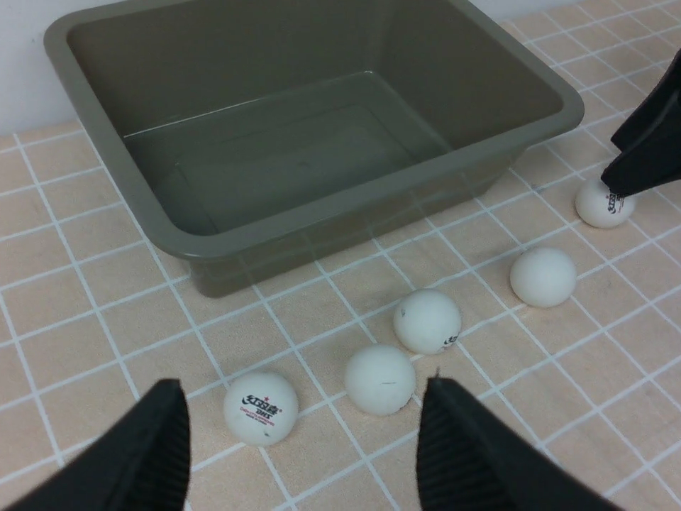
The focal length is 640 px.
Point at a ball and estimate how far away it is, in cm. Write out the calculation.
Pixel: (259, 399)
Opposite edges: (223, 409), (298, 409)
Apparent size = 298 - 223 = 75 px
Real size ≈ 3.8 cm
Depth = focal length * real size / apparent size = 640 * 3.8 / 75 = 32.4 cm
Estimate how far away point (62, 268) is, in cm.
40.2
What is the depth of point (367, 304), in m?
0.413
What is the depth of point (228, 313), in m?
0.396
